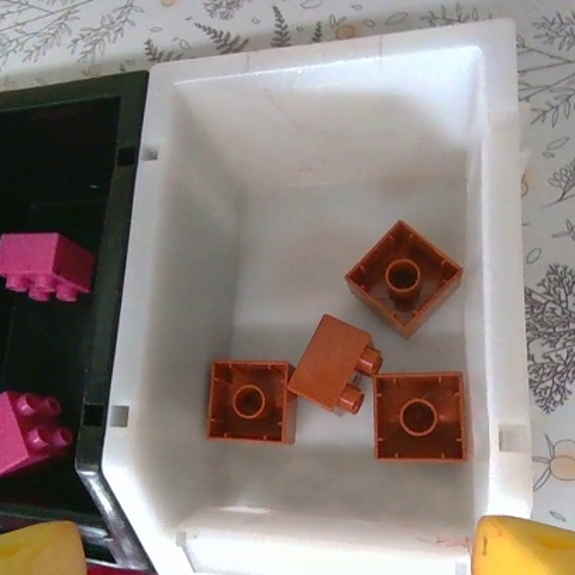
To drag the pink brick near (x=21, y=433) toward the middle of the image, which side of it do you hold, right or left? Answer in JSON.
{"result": "right"}

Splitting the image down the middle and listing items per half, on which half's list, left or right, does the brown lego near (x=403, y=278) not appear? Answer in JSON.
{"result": "left"}

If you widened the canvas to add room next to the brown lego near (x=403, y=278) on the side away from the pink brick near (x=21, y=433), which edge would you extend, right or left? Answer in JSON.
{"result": "right"}

